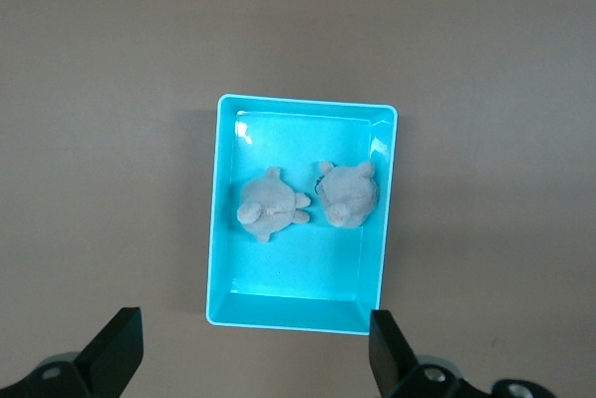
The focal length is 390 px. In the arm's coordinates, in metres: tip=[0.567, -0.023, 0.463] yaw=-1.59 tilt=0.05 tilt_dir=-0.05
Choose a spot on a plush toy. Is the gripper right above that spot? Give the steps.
Plush toy: at (267, 210)
Spot straight below the gripper: (273, 216)
Gap right in the picture: about -0.008 m
Gap up in the picture: about 0.009 m
Picture right, in the arm's axes = (cos(yaw), sin(yaw)) = (cos(-1.59), sin(-1.59)) = (-0.019, -1.000)
Picture up, in the arm's axes = (-sin(yaw), cos(yaw)) = (1.000, -0.019)
Move = gap right * picture right + gap up * picture up = -0.008 * (-0.019, -1.000) + 0.009 * (1.000, -0.019) = (0.009, 0.008) m
New position = tip + move = (0.567, -0.023) + (0.009, 0.008) = (0.576, -0.015) m
Distance to move = sqrt(0.009^2 + 0.008^2) = 0.012 m
Lined up (within 0.02 m)? 0.012 < 0.02, so yes
